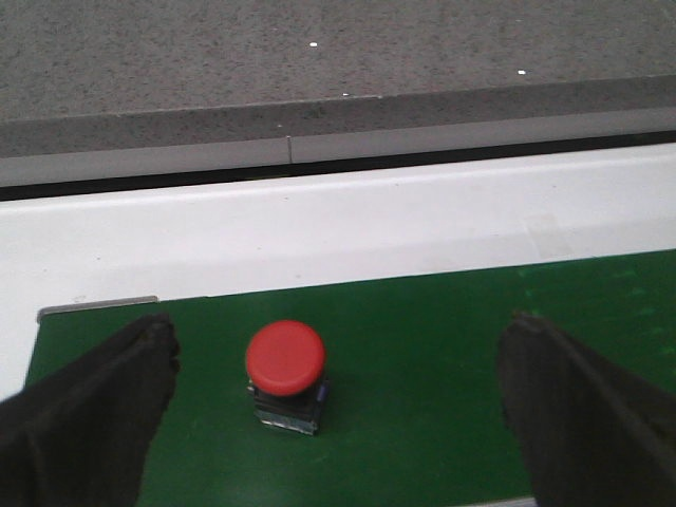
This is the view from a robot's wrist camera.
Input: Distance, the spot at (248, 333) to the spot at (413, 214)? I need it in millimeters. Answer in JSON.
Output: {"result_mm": 209}
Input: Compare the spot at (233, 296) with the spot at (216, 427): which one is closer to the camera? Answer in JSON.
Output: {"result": "spot at (216, 427)"}
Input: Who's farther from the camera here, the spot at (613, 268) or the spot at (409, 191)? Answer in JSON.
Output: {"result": "spot at (409, 191)"}
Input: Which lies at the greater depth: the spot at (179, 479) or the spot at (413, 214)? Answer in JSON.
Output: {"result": "spot at (413, 214)"}
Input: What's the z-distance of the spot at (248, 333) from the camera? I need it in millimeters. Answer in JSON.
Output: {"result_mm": 338}
